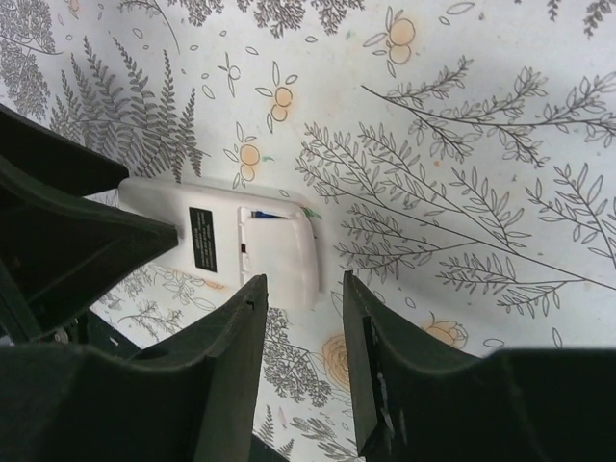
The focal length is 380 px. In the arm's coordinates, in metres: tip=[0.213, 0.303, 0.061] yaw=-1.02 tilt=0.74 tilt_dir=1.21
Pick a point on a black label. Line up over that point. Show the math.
Black label: at (202, 225)
Going straight down, the gripper lands at: (352, 248)
Gap right in the picture ~ -0.082 m
Gap up in the picture ~ 0.004 m
Picture right, in the arm's axes = (cos(yaw), sin(yaw)) = (cos(-1.02), sin(-1.02)) = (0.523, -0.852)
Picture up, in the arm's axes = (-sin(yaw), cos(yaw)) = (0.852, 0.523)
Move = gap right * picture right + gap up * picture up = -0.082 * (0.523, -0.852) + 0.004 * (0.852, 0.523) = (-0.039, 0.072) m
Target = tip + move = (0.213, 0.303) + (-0.039, 0.072) = (0.174, 0.375) m
Distance to move = sqrt((-0.039)**2 + 0.072**2) = 0.082 m
Lined up already (within 0.02 m)? 0.082 >= 0.02, so no
